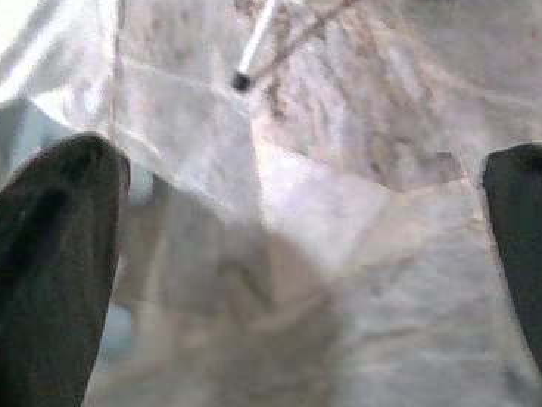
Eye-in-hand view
In this picture, how far from the camera is the point at (174, 131), in m?
1.103 m.
What is the Euclidean distance between the point at (174, 131) and the point at (396, 350), in m?
0.564 m.
hey which is further back, the point at (189, 207) or the point at (307, 334)
The point at (189, 207).
Which is further into the scene, the point at (296, 115) or the point at (396, 350)?
The point at (296, 115).
I'd like the distance from the camera to the point at (230, 165). I need it in m.
1.013 m.
what depth is the point at (463, 366) at
I need it in m.
0.750 m.
